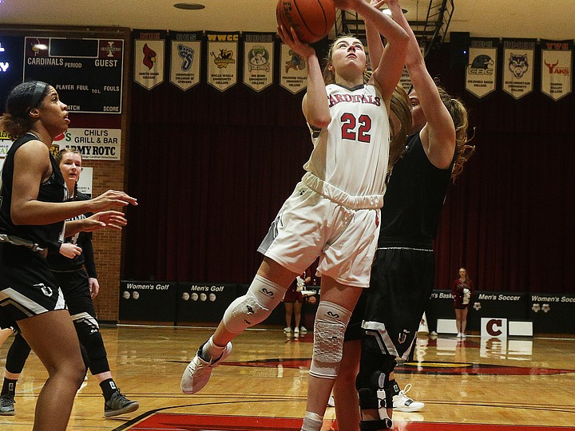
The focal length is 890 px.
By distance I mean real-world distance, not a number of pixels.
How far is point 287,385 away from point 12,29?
13.5 m

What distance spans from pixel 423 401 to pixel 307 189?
145 inches

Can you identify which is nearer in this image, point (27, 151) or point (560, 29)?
point (27, 151)

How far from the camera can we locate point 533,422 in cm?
571

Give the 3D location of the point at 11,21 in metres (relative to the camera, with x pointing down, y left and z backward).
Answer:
(-3.94, 5.60, -18.45)

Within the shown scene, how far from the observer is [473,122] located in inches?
742

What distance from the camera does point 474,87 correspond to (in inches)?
710

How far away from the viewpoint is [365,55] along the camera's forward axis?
3.79 metres

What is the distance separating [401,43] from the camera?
11.7 ft

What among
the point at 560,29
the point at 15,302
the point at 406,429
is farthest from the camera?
the point at 560,29

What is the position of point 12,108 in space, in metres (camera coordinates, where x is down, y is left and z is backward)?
(-0.42, 1.09, -3.58)

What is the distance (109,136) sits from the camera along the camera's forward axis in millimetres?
18422

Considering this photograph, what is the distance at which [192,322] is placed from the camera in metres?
18.4

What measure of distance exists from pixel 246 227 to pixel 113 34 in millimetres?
4815

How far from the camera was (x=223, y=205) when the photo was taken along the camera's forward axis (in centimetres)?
1925

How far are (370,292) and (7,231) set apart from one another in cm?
145

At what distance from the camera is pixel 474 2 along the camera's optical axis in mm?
15919

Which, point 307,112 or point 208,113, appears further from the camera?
point 208,113

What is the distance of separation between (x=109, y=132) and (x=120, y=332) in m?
4.49

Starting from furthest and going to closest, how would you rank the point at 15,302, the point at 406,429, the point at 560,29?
the point at 560,29, the point at 406,429, the point at 15,302

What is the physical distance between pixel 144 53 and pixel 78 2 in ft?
6.40

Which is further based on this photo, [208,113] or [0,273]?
[208,113]

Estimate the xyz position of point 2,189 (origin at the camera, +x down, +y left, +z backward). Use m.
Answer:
(-0.10, 1.08, -3.44)
